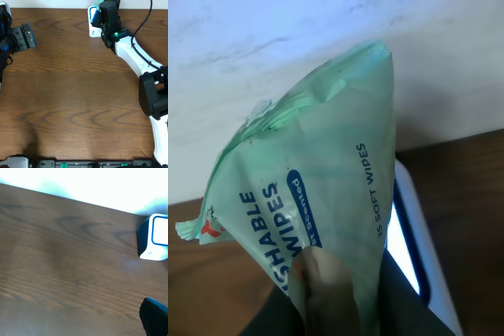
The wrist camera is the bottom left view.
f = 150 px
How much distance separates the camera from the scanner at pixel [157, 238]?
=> 42.9 cm
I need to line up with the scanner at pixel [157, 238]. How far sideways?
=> Right: 25.7 cm
